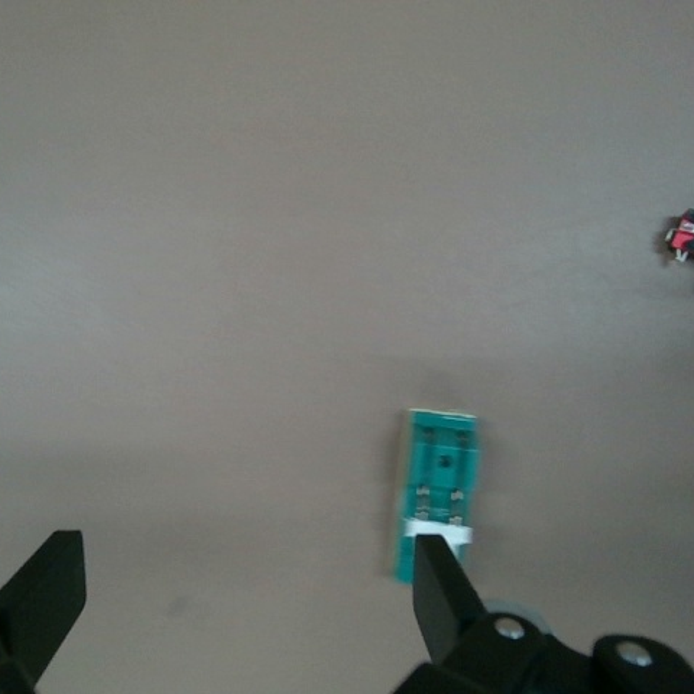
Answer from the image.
The approach-axis offset between the TCP and the load switch at [441, 485] is 19.9 cm.
For alignment with the load switch at [441, 485], the direction of travel is right.
